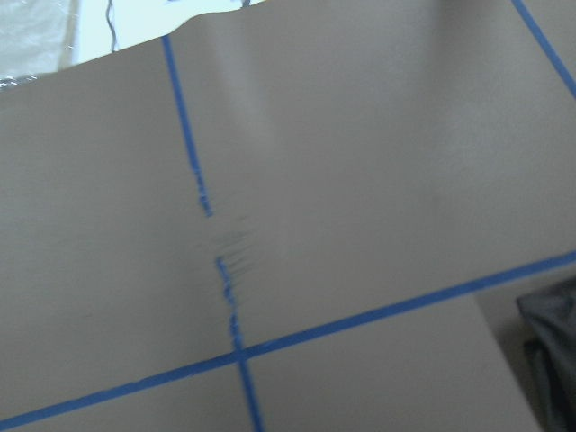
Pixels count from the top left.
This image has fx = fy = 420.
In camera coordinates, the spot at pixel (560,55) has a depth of 17 in.
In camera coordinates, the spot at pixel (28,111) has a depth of 20 in.
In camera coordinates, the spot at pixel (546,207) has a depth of 15 in.
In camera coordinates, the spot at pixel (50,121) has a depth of 20 in.
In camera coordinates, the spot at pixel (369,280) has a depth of 15 in.
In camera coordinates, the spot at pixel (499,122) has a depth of 16 in.
